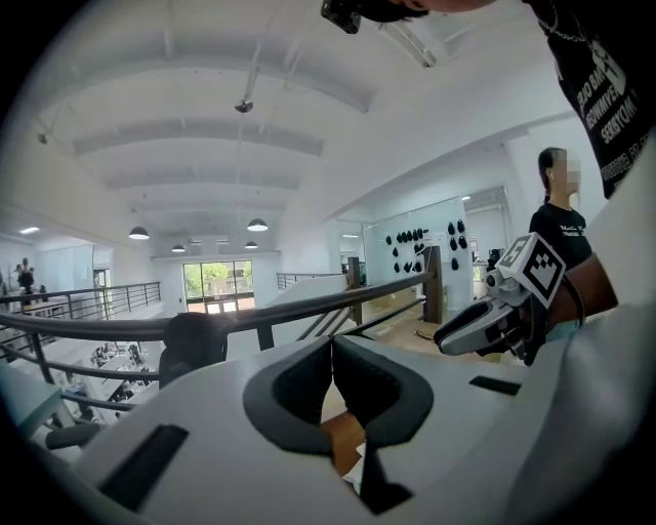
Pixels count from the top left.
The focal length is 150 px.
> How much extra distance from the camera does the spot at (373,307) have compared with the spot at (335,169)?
Approximately 1.21 m
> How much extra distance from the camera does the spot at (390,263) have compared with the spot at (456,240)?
Approximately 1.50 m
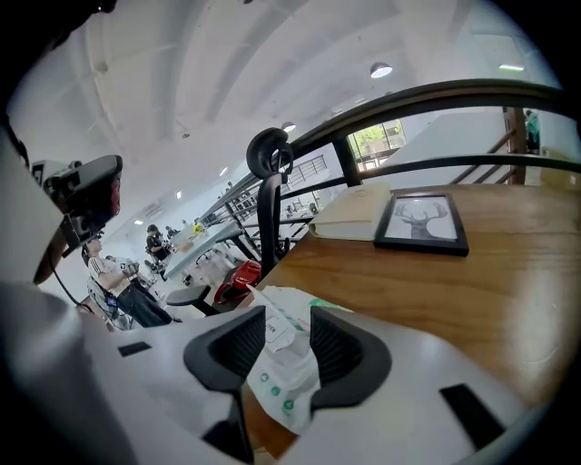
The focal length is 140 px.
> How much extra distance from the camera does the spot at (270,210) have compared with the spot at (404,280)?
Approximately 0.20 m
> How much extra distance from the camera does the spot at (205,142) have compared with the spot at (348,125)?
Approximately 3.19 m
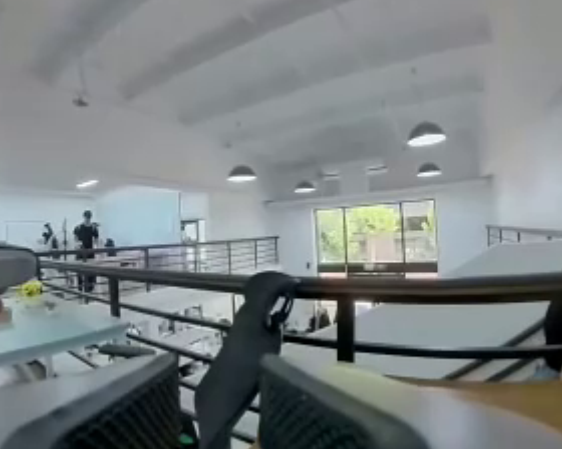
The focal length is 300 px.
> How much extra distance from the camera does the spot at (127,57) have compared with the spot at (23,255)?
Approximately 3.28 m
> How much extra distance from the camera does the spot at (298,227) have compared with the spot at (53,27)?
Approximately 4.27 m
